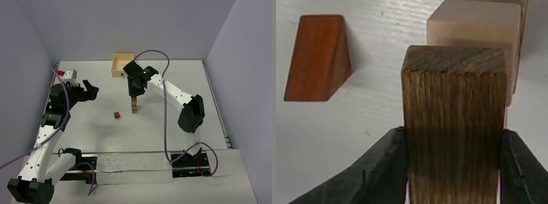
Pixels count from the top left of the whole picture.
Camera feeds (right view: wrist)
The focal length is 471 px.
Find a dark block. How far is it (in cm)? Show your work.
Pixel: (454, 112)
Edge pixels: (406, 131), (502, 131)
Apparent size = 502 − 406 = 96 px
Physical size ≈ 2.9 cm
Distance = focal length × physical size ÷ apparent size = 471 × 2.9 ÷ 96 = 14.2 cm
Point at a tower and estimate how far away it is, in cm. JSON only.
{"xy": [480, 26], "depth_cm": 15.3}
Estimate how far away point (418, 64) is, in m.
0.14
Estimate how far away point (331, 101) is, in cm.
33.0
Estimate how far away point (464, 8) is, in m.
0.17
